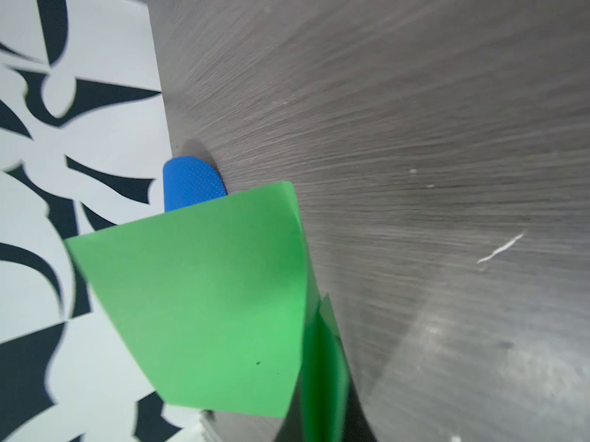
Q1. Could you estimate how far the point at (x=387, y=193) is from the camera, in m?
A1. 0.150

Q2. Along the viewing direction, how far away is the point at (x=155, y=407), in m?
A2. 0.494

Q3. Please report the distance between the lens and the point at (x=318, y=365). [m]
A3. 0.078

